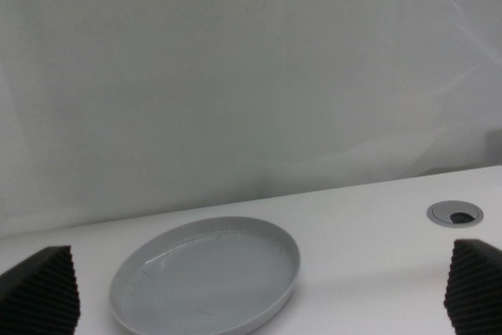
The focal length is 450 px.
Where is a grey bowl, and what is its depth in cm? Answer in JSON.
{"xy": [203, 281], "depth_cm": 44.8}
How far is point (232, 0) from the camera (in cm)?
52.8
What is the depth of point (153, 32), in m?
0.53
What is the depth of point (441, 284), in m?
0.40
